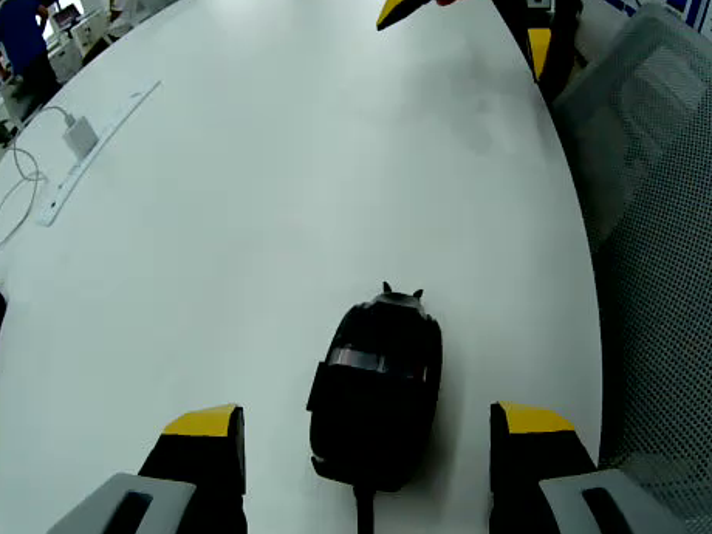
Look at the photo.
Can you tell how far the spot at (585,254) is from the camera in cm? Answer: 21.6 centimeters
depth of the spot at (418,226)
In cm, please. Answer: 23.9 centimeters
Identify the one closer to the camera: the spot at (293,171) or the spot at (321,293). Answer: The spot at (321,293)
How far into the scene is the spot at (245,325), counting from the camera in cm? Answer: 21.2 centimeters
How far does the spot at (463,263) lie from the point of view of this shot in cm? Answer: 22.2 centimeters
